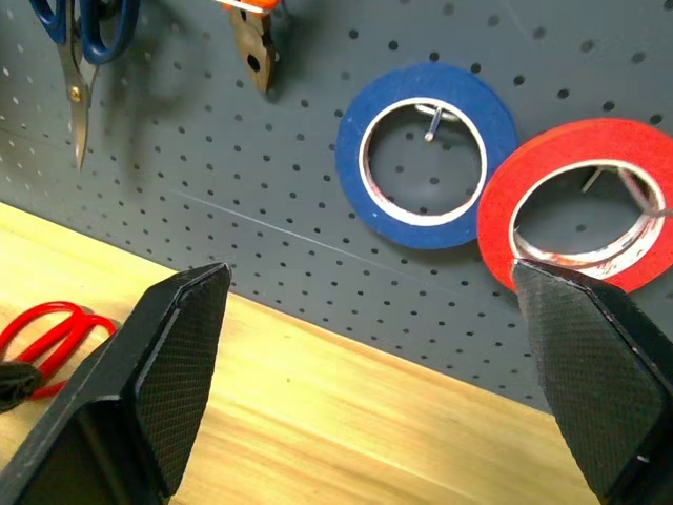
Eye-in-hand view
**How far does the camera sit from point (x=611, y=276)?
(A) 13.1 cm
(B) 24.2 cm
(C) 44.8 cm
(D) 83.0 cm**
B

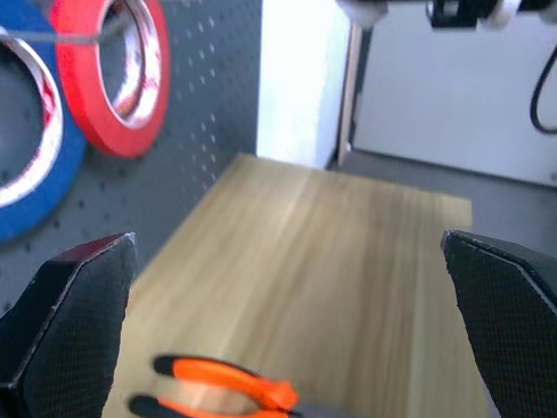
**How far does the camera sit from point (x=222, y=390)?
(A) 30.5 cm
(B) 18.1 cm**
A

